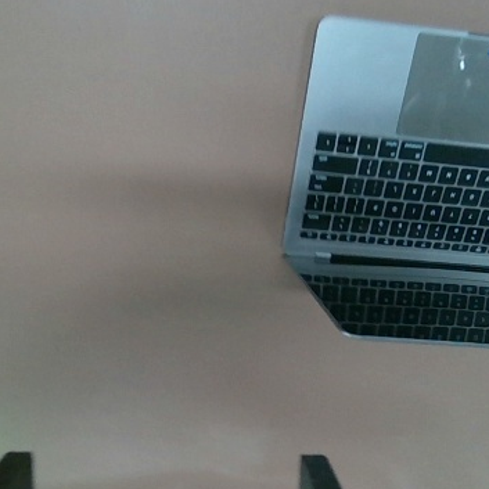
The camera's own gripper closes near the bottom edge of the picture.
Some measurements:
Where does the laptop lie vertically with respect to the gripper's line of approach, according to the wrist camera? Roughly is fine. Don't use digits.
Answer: Up: fourteen centimetres.
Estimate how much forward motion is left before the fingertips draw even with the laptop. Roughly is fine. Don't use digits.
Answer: Thirty-three centimetres.
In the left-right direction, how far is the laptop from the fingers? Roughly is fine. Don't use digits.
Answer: Right: twenty-five centimetres.
